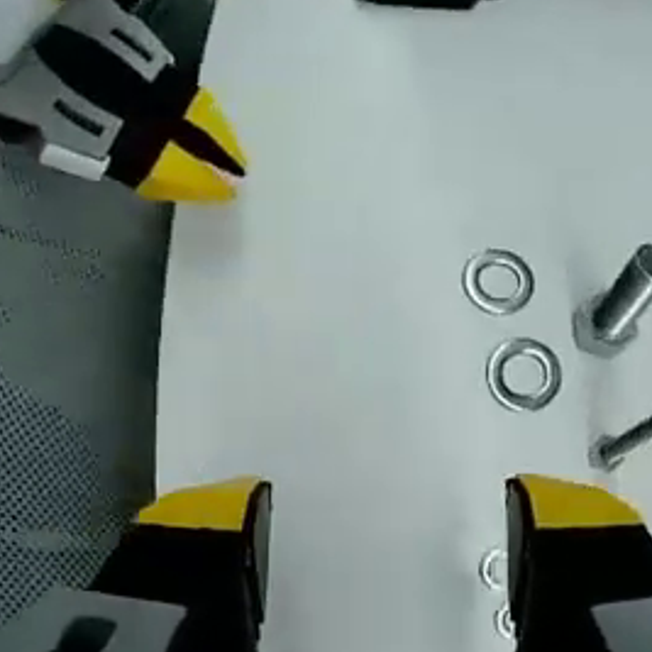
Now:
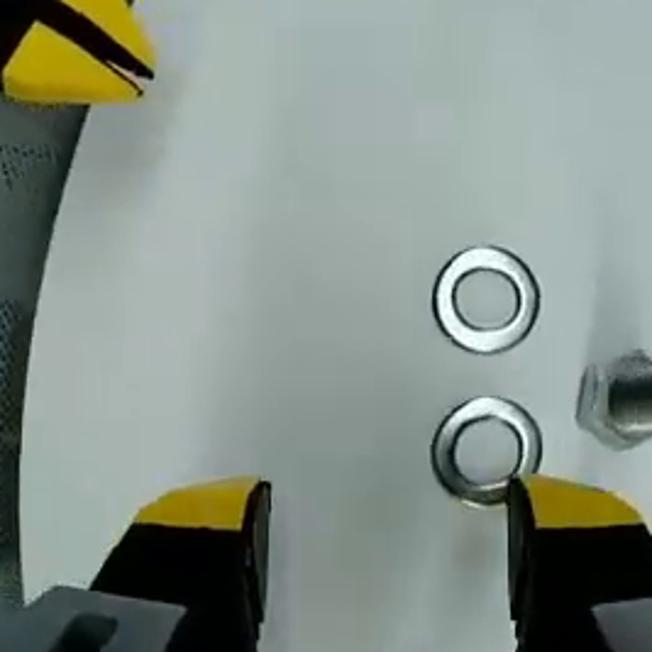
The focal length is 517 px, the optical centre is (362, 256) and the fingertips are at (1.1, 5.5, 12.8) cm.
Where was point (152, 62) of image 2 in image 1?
[245, 164]
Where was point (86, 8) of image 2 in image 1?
[206, 126]
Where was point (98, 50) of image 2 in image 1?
[209, 157]
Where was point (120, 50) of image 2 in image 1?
[226, 156]
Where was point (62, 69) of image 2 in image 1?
[184, 173]
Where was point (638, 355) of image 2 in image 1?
[608, 297]
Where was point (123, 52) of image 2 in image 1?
[227, 158]
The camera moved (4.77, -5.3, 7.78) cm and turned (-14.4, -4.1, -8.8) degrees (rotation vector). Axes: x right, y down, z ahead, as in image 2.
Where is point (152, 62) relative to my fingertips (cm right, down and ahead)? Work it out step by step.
In image 1: (245, 164)
Lens distortion: too large to triangulate
Depth: about 15.7 cm
Right of the camera: about -7.2 cm
Down from the camera: about -6.6 cm
From the fingertips = (right, down, depth) - fingertips = (-7.2, -6.6, 15.7) - (1.1, 5.5, 12.8) = (-8.3, -12.1, 2.9) cm
Between the fingers? no
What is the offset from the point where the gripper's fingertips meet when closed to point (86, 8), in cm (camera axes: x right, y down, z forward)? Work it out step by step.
In image 1: (206, 126)
Lens distortion: too large to triangulate
Depth: about 13.7 cm
Right of the camera: about -9.0 cm
Down from the camera: about -8.1 cm
From the fingertips = (right, down, depth) - fingertips = (-9.0, -8.1, 13.7) - (1.1, 5.5, 12.8) = (-10.1, -13.6, 0.9) cm
Between the fingers? no
